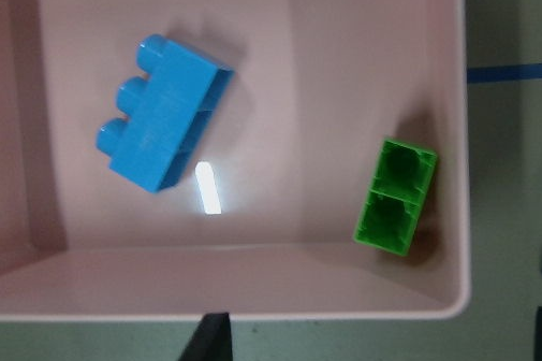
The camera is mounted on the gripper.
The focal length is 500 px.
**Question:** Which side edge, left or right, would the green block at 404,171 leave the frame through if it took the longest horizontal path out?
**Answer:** Left.

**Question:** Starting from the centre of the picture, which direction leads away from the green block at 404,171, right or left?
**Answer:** Left.

